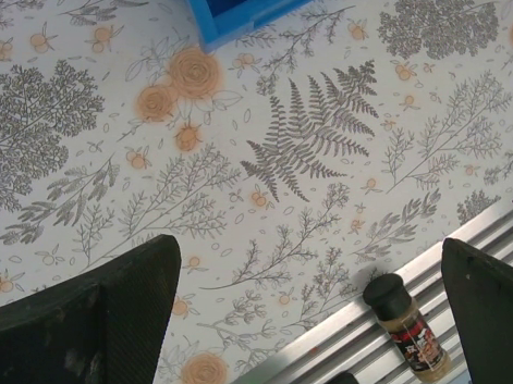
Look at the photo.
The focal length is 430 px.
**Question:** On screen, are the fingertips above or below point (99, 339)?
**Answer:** The fingertips appear above point (99, 339) in the camera image.

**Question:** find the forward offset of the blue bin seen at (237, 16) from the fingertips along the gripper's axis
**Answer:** The blue bin seen at (237, 16): 22.2 centimetres.

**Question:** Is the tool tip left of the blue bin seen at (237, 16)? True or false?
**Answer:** false

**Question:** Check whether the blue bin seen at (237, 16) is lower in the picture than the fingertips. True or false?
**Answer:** False.

